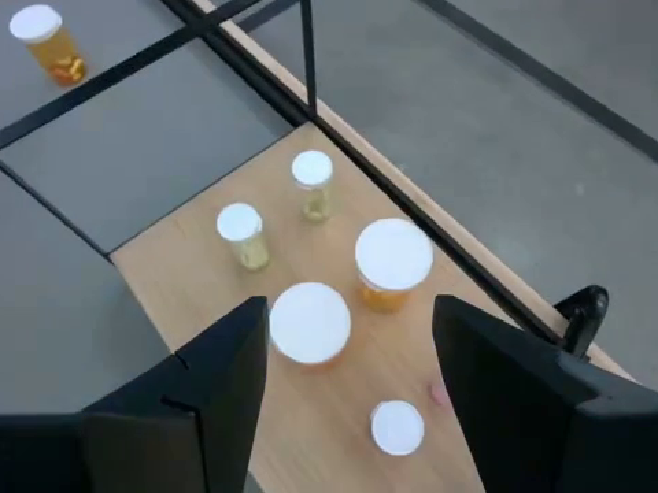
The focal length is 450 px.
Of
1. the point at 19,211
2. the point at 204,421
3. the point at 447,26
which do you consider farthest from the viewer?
the point at 447,26

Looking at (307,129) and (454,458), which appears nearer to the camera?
(454,458)

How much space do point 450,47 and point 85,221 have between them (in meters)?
1.514

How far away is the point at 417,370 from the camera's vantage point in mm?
296

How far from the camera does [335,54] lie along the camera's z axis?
1.585 meters

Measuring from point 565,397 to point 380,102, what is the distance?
1519 millimetres

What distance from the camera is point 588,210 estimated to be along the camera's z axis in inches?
51.22

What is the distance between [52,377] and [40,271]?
0.095 meters

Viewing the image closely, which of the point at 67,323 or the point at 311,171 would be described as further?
the point at 67,323

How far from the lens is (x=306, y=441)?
28.0cm

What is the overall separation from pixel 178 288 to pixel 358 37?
1532mm

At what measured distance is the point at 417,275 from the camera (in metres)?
0.252

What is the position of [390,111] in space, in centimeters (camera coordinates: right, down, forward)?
(20.0, -44.5, 147.0)

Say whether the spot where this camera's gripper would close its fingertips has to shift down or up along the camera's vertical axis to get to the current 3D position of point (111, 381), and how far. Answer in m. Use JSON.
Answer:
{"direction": "down", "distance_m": 0.086}

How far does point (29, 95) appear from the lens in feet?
1.515

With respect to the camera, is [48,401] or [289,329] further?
[48,401]

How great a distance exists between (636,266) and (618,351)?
0.255 meters

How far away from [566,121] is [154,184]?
4.658ft

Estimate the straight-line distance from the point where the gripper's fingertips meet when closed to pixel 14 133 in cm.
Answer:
21.0

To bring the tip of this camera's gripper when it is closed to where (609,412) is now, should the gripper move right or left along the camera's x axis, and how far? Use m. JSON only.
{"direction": "right", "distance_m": 0.027}

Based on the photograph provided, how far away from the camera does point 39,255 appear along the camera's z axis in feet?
1.263

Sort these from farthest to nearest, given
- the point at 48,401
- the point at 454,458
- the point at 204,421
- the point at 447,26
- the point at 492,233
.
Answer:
the point at 447,26 > the point at 492,233 > the point at 48,401 > the point at 454,458 > the point at 204,421

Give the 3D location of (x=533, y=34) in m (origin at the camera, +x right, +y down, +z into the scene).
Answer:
(0.733, -0.758, 1.594)

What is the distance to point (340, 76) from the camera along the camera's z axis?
1.540m

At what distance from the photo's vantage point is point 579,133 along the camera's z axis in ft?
4.637

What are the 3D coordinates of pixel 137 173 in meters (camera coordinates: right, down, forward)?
(-0.181, -0.069, 0.416)

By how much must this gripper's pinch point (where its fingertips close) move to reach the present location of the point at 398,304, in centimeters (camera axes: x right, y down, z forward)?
(3.7, 2.0, 18.9)
